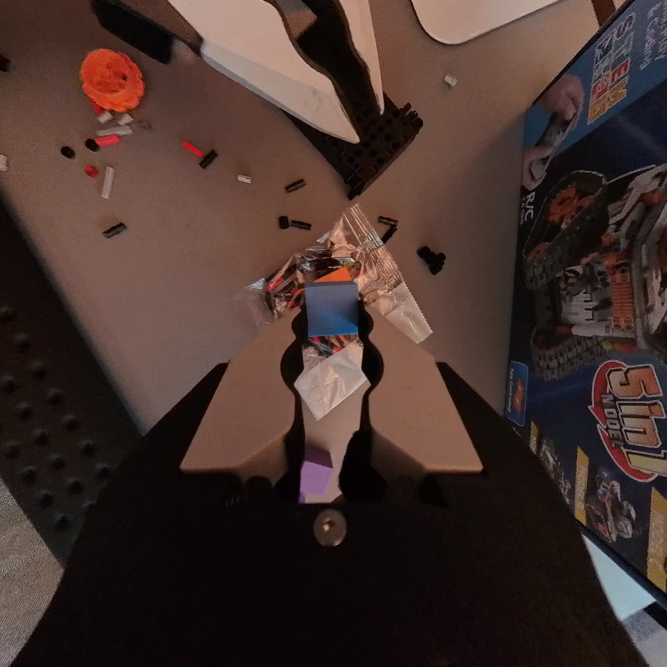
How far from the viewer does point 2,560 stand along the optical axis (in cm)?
91.5

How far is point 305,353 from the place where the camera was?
0.771 feet

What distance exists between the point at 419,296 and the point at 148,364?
9.26 inches

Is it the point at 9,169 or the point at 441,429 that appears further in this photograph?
the point at 9,169

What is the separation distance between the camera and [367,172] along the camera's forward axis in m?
0.212

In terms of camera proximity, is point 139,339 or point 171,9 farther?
point 139,339

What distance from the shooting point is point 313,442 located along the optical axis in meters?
0.248

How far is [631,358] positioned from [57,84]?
41.8cm

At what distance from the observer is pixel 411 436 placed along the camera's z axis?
70mm

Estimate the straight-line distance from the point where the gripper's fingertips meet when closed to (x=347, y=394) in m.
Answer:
0.113

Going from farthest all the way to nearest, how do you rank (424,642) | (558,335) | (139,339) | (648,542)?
(139,339)
(558,335)
(648,542)
(424,642)

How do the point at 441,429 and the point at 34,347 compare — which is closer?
the point at 441,429

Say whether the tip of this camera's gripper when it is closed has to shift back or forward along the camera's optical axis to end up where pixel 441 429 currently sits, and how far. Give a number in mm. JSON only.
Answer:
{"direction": "back", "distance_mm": 81}

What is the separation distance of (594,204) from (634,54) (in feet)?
0.251

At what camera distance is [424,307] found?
0.249 m

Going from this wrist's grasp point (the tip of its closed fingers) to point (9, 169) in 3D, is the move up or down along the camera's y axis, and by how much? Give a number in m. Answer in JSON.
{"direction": "up", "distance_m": 0.107}

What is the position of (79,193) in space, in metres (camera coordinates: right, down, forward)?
(-0.194, -0.107, 0.214)

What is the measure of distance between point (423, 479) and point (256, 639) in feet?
0.133

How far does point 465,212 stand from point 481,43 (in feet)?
0.454

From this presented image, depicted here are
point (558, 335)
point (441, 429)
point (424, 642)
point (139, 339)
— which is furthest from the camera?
point (139, 339)

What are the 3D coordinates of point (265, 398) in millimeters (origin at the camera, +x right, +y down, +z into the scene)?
(-19, 19, 80)

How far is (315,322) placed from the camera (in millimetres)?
138

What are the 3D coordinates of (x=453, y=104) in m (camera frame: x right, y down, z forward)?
(0.102, -0.194, 0.237)

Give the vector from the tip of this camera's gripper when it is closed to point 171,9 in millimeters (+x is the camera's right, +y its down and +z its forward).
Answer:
(-48, -80, -70)

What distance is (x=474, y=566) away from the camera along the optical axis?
0.147 feet

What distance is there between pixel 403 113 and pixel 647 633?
216.2 centimetres

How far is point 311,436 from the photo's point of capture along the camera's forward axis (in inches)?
9.74
